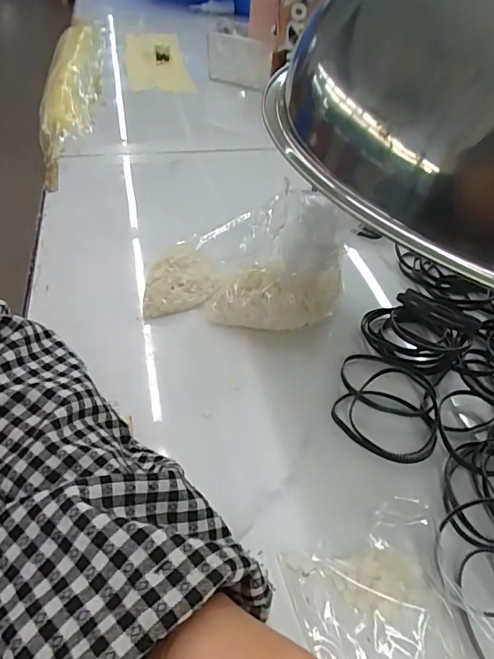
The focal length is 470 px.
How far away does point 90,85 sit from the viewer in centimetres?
72.5

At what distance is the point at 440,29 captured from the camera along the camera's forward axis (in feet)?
0.651

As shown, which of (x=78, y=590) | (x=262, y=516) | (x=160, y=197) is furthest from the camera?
(x=160, y=197)

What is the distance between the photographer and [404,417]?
1.041ft

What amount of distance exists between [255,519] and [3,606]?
0.429ft

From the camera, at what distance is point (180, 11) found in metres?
1.137

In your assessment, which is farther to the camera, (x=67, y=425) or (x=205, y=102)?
(x=205, y=102)

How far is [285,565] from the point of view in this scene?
247mm

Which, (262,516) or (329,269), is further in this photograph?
(329,269)

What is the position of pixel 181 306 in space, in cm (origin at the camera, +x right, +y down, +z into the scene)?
(-5.2, -1.9, 38.1)

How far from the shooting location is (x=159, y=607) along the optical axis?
6.19 inches

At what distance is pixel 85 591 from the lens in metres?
0.166

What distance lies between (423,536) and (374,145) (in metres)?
0.203

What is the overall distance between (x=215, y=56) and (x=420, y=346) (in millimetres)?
599

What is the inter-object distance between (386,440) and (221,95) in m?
0.698

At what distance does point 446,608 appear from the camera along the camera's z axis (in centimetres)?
23.4

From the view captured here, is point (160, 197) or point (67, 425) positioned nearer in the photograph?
point (67, 425)

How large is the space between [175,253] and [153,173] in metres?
0.209

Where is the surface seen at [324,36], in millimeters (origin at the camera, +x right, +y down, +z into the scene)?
(31, -119, 192)

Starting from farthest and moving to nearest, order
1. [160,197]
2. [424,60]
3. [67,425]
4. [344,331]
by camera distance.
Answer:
[160,197] > [344,331] > [67,425] > [424,60]

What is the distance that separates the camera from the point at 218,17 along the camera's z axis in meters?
1.078

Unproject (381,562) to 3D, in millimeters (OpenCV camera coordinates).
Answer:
(71, 123, 249)

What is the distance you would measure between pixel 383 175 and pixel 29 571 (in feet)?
0.688
